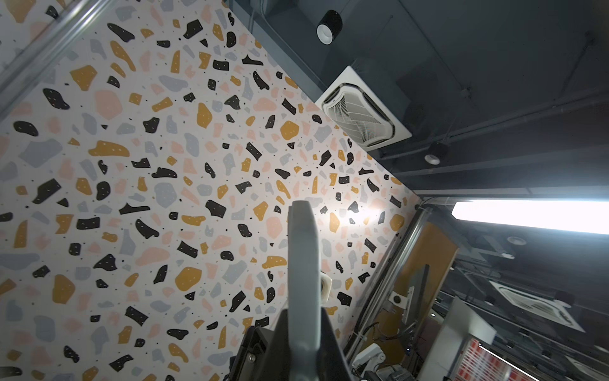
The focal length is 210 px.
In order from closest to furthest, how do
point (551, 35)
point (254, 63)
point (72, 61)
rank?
point (72, 61)
point (254, 63)
point (551, 35)

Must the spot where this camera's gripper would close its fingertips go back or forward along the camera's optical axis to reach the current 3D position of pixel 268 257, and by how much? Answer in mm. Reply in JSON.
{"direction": "forward", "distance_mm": 562}

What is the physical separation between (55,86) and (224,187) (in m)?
0.40

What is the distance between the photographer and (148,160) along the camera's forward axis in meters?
0.54

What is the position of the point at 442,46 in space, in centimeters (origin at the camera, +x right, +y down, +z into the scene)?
(141.7, -144.1, 212.5)

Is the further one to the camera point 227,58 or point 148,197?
point 227,58

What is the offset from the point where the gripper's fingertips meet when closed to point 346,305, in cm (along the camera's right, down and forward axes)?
(15.9, 28.4, 63.7)

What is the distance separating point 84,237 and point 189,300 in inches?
10.95

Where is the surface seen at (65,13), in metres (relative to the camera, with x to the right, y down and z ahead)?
(-0.485, -0.363, 0.442)

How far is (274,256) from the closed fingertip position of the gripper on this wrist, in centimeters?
58.4

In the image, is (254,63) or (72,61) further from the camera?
(254,63)

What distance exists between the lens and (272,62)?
658 mm

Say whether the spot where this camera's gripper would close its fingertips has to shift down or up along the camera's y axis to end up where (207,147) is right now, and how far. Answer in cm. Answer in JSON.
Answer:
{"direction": "up", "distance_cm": 19.1}

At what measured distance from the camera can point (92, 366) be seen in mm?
500

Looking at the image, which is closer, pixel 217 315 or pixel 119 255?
pixel 119 255

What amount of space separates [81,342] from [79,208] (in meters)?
0.29

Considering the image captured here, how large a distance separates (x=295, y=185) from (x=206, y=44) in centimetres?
44.2

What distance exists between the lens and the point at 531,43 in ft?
5.70

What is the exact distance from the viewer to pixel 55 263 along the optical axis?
1.568ft

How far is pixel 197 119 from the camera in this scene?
58.3 centimetres

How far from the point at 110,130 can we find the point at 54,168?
13.4cm

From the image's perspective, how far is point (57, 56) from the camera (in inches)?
18.04

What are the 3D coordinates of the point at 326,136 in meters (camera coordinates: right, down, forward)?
(0.090, -0.208, 0.735)

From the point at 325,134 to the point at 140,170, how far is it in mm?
548

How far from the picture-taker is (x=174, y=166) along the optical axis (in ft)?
1.86

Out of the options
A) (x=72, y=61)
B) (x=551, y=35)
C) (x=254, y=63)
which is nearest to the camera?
(x=72, y=61)

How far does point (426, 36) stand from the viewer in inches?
83.53
